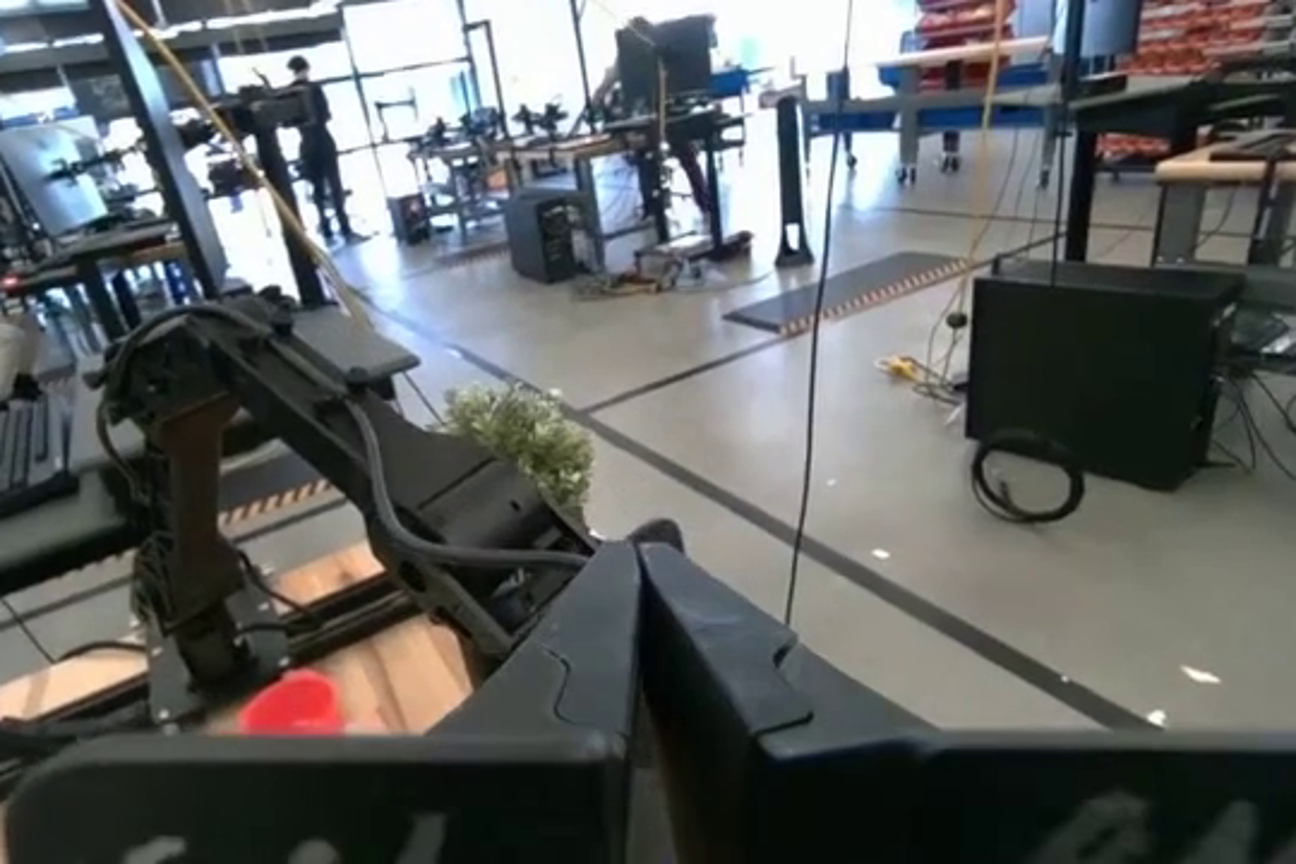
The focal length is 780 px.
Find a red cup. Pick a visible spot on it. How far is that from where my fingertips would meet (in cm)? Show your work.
Where the fingertips would meet: at (643, 568), depth ≈ 10.9 cm
Red cup: at (296, 709), depth ≈ 64.0 cm
Forward = object depth − fingertip depth = 64.0 − 10.9 = 53.1 cm
Right of the fingertips ≈ -23.5 cm
Down from the fingertips ≈ 20.7 cm
Straight-line distance = √(forward² + right² + down²) = √(53.1² + (-23.5)² + 20.7²) = 61.6 cm
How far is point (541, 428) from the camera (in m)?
0.682
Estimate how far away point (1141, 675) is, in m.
1.678
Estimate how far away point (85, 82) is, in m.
4.397
